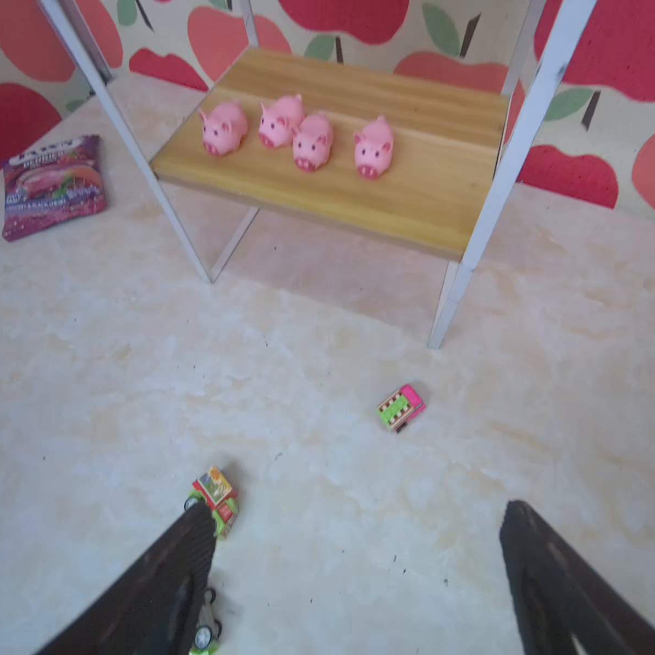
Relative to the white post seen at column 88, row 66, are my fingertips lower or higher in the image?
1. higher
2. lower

2

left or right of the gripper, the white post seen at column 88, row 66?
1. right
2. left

2

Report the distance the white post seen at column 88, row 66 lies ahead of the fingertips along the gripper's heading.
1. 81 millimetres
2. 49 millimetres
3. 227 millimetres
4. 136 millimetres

3

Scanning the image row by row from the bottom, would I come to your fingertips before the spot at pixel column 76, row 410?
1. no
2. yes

2

